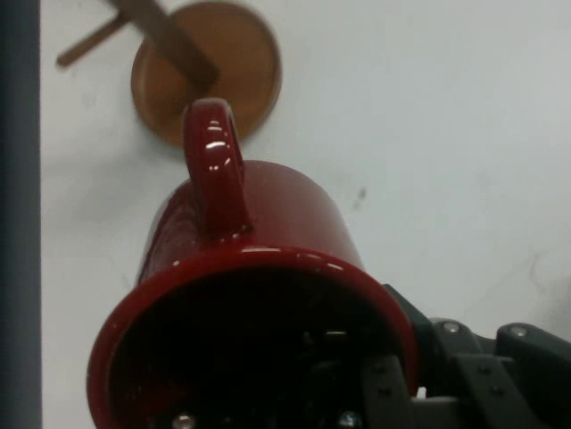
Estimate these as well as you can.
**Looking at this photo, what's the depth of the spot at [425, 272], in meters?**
Approx. 0.437 m

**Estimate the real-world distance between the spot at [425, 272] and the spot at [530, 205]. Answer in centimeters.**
Approx. 9.6 cm

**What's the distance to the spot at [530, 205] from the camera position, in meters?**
Approx. 0.427 m

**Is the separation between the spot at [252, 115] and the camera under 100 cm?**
Yep

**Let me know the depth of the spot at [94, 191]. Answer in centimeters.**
Approx. 52.8 cm

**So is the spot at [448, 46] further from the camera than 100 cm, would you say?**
Nope

